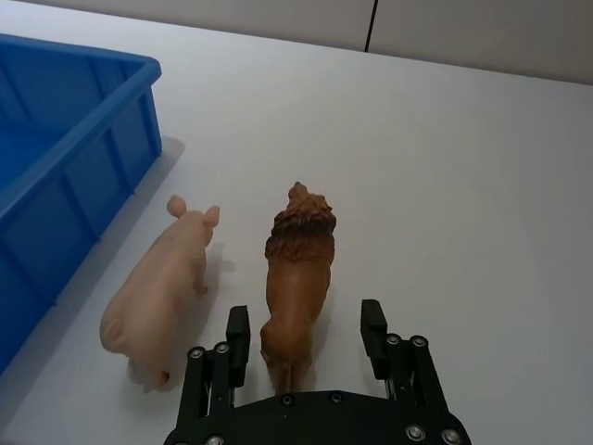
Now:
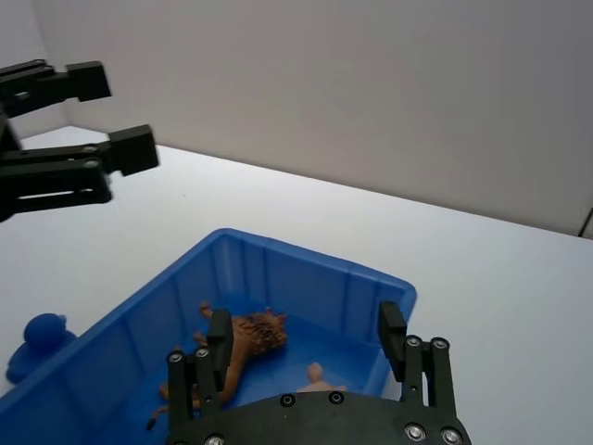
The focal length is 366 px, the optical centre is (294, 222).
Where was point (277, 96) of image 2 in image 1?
out of view
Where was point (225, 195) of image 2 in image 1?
out of view
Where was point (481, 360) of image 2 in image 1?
[251, 141]
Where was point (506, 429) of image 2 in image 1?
[259, 182]
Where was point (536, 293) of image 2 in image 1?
[313, 91]
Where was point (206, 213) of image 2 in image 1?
out of view
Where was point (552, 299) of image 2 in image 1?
[325, 94]
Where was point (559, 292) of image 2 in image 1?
[332, 88]
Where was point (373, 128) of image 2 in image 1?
out of view
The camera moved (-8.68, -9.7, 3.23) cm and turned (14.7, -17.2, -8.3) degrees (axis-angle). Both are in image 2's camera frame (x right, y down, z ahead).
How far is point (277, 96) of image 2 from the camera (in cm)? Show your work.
Match in image 1: out of view, so can't triangulate
Estimated depth ~ 54.7 cm
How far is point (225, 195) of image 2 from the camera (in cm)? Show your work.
Match in image 1: out of view, so can't triangulate
Estimated depth ~ 52.7 cm
